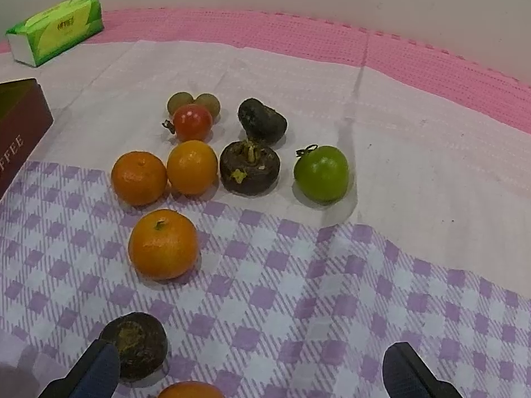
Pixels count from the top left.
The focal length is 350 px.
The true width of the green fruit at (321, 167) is 3.6 centimeters.
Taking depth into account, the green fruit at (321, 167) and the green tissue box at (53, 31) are 44.7 centimeters apart.
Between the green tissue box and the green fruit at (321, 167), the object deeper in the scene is the green tissue box.
